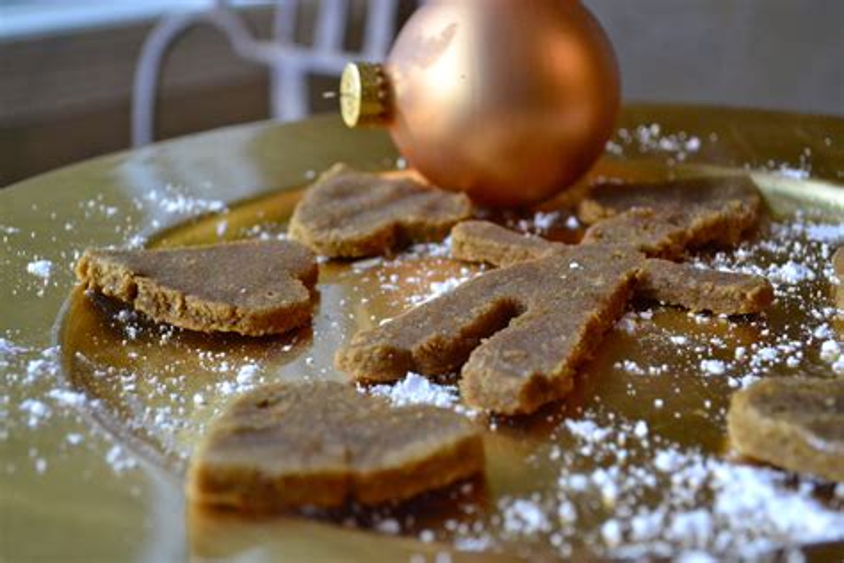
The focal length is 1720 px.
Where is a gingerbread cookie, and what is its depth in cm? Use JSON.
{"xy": [647, 285], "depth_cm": 41.4}
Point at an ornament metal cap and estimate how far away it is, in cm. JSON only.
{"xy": [364, 95], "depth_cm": 46.0}
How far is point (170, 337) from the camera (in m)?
0.400
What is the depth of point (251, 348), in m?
0.397
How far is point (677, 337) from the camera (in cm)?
39.9
